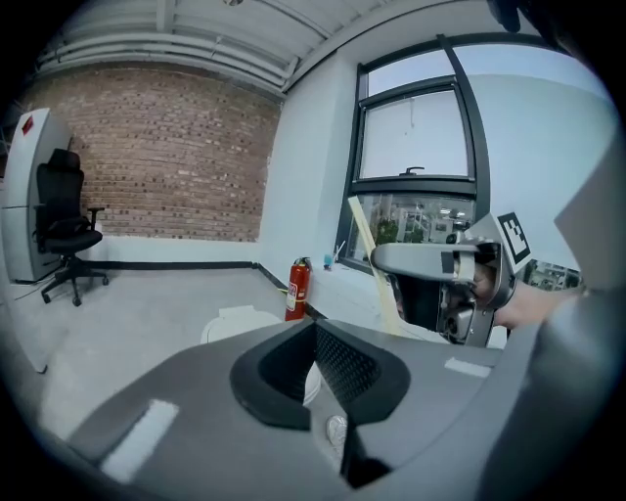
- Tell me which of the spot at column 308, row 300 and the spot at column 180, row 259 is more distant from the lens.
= spot at column 180, row 259
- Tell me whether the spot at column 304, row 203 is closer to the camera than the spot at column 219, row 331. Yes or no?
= No.
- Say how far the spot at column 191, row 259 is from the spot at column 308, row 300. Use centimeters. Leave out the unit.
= 148.1
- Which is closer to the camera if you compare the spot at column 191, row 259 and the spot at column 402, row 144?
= spot at column 402, row 144
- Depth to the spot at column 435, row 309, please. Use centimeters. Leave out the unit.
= 13.3
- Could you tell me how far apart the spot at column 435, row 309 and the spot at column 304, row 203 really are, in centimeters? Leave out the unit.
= 115.2
